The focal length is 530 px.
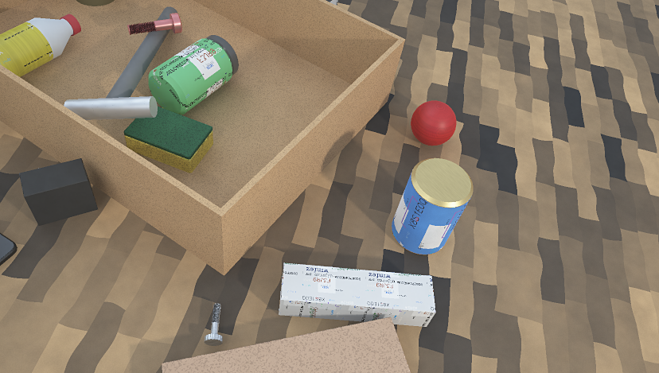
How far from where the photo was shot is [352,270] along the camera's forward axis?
601 millimetres

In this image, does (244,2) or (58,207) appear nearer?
(58,207)

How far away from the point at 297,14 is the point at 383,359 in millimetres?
544

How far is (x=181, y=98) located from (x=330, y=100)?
23.1 centimetres

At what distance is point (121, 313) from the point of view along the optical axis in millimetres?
574

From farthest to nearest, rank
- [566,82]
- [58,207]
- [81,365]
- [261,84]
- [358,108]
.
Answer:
[566,82], [261,84], [358,108], [58,207], [81,365]

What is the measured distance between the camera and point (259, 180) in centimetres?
56.2

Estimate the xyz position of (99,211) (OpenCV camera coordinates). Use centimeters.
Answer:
(-28.3, 3.1, 65.0)

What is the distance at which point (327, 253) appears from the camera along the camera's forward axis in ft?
2.155

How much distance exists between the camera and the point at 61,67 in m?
0.795

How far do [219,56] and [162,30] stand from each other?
13.5 cm

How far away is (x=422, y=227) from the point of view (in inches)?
24.68

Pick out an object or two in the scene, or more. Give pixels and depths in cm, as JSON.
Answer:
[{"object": "sponge", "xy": [170, 139], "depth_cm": 68.9}, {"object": "bolt", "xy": [214, 335], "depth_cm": 55.3}, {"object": "bottle", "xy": [33, 43], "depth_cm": 74.8}]

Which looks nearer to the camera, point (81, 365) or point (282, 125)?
point (81, 365)

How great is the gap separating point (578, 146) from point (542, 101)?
10.8 centimetres

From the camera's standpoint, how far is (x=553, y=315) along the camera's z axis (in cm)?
64.5

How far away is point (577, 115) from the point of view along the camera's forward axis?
894 mm

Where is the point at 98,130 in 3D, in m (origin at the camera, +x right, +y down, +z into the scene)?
(-0.252, -0.062, 0.575)
